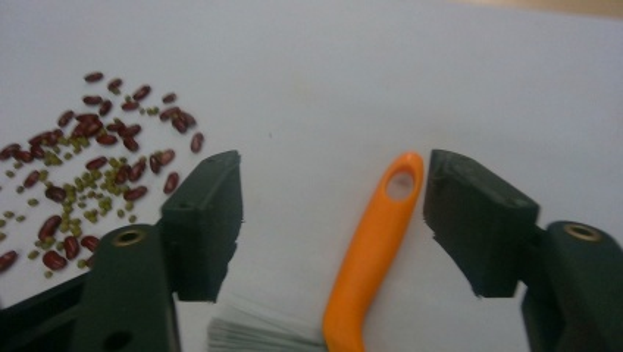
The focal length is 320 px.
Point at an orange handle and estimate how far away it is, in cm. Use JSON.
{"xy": [376, 238], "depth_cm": 17.0}
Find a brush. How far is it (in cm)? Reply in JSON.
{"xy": [243, 330], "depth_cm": 16.7}
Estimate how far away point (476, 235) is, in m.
0.08
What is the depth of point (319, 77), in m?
0.25
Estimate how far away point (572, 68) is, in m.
0.23
